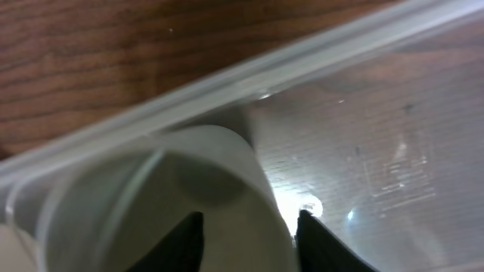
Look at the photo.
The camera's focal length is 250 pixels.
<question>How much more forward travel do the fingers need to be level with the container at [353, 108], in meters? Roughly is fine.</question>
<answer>The forward offset of the container at [353, 108] from the gripper's fingertips along the gripper's pointing direction is 0.07 m.</answer>
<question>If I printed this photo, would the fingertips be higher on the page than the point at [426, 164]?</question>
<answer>No.</answer>
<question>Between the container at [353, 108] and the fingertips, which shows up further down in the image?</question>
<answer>The fingertips are further down in the image.</answer>
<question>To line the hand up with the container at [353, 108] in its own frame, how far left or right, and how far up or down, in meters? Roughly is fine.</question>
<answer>The alignment correction needed for the container at [353, 108] in the end effector's frame is 0.07 m to the right and 0.02 m up.</answer>
